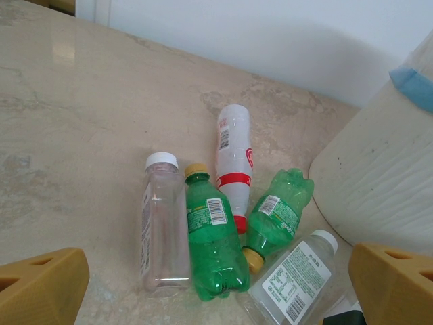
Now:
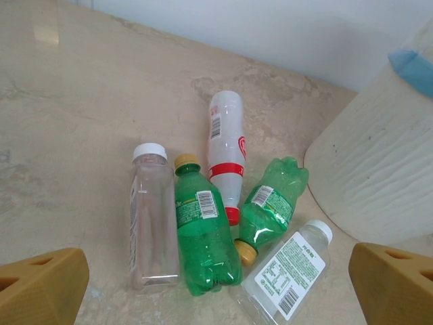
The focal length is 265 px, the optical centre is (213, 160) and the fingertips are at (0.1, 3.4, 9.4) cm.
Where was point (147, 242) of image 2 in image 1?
[159, 247]
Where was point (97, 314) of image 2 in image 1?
[109, 316]
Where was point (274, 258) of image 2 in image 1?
[281, 266]
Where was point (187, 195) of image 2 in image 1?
[197, 202]
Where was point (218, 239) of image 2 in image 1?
[227, 245]
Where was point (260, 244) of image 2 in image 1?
[267, 252]
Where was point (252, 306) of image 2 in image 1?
[259, 313]
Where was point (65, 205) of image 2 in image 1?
[81, 210]
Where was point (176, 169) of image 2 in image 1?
[186, 178]
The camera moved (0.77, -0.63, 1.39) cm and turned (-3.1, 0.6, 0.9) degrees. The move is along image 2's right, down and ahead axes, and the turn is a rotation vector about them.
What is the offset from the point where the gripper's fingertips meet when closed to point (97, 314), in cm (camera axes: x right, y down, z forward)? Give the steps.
In image 1: (109, 316)
Lens distortion: small
Corrected for the turn = (109, 316) rotated by (3.1, -0.6, -0.9) degrees = (111, 299)
Disparity in y = 299 - 314 = -15 px
Pixels from centre = 299 - 160 = 139 px
Depth = (focal length * move down - pixels from centre * move ahead) / disparity = (265 * (-0.63) - 139 * 1.39) / (-15) = (-166.95 - 193.21) / (-15) = -360.16 / (-15) = 24.0 cm
Right of the camera ~ -10.7 cm
Down from the camera ~ 14.1 cm
Offset = (right, down, depth) - fingertips = (-10.7, 14.1, 24.0) - (0.1, 3.4, 9.4) = (-10.8, 10.7, 14.6) cm
Would closing now pinch that exact spot? no
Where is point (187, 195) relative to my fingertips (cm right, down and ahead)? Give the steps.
In image 1: (197, 202)
Lens distortion: small
Corrected for the turn = (197, 202) rotated by (3.1, -0.6, -0.9) degrees = (195, 188)
Disparity in x = 195 - 187 = 8 px, too small to triangulate
Estimated depth ~ 28.8 cm
Right of the camera = (x - centre x) * depth / focal length = (187 - 213) * 28.8 / 265 = -2.8 cm
Down from the camera = (y - centre y) * depth / focal length = (195 - 160) * 28.8 / 265 = 3.8 cm
Offset = (right, down, depth) - fingertips = (-2.8, 3.8, 28.8) - (0.1, 3.4, 9.4) = (-2.9, 0.4, 19.4) cm
Would closing now pinch that exact spot? no
